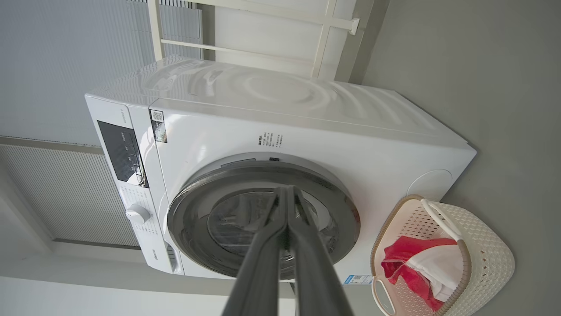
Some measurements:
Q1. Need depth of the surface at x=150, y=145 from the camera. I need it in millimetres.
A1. Approximately 453 mm.

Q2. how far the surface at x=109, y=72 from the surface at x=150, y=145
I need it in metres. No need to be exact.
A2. They're about 1.13 m apart.

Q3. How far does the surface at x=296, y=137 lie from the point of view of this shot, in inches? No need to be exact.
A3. Somewhere near 17 in.

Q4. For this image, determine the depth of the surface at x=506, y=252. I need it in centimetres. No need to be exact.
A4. 37 cm or so.

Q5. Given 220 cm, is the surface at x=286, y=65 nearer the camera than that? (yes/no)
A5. yes

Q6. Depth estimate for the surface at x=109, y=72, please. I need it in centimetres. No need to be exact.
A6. 118 cm, roughly.

